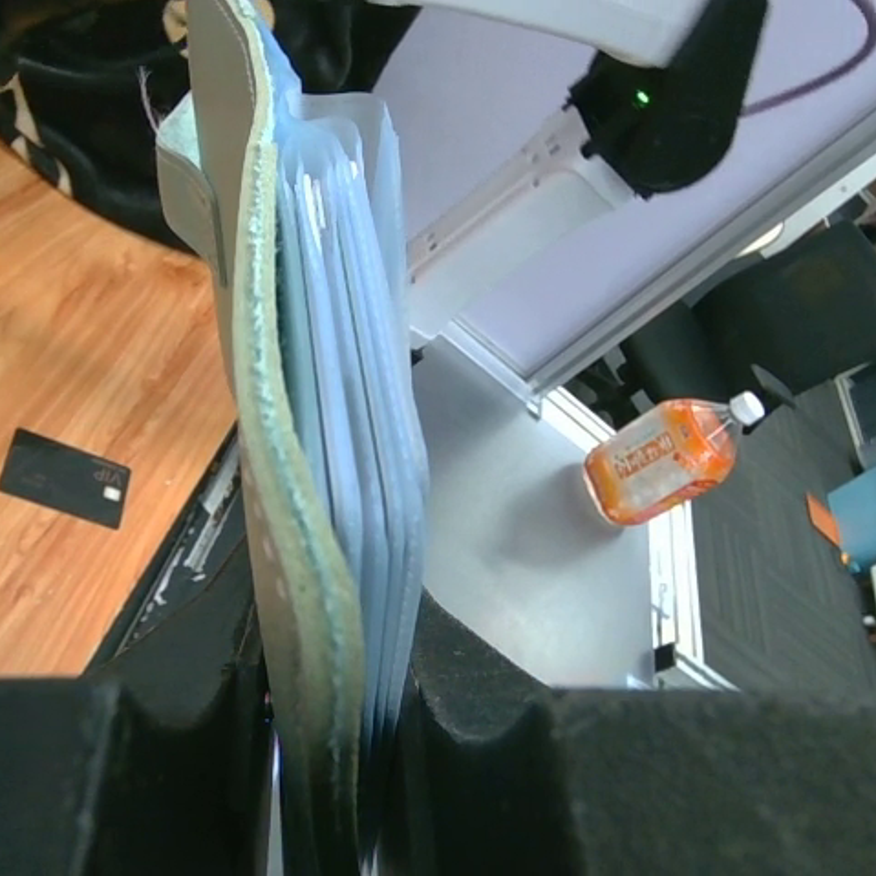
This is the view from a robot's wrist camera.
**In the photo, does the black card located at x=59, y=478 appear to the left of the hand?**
Yes

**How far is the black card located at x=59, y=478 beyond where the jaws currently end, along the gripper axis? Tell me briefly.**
9.7 inches or so.

